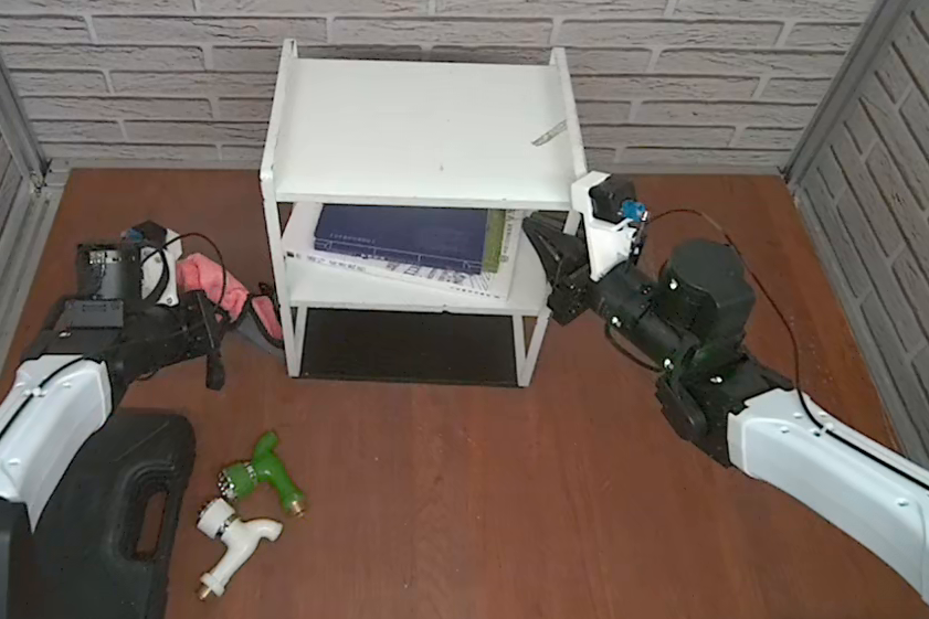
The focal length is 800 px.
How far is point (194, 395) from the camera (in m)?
0.981
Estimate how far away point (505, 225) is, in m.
0.905
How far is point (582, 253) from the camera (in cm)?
70.5
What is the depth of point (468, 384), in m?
0.992
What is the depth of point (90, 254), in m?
0.695
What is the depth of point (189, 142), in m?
1.222
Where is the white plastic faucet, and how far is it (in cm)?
(238, 536), 86.0 cm
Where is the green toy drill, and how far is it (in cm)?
(238, 480), 88.3 cm
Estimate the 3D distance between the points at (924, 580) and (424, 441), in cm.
54.8
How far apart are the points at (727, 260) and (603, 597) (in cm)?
41.5
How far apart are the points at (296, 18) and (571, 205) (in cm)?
53.0
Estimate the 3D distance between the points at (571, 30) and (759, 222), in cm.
41.2
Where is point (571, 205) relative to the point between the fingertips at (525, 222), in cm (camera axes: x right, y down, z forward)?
2.2, -1.1, -10.1
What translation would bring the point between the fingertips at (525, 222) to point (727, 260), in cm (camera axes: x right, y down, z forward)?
13.0, 3.6, -16.4
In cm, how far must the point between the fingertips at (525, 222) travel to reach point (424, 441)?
31.0
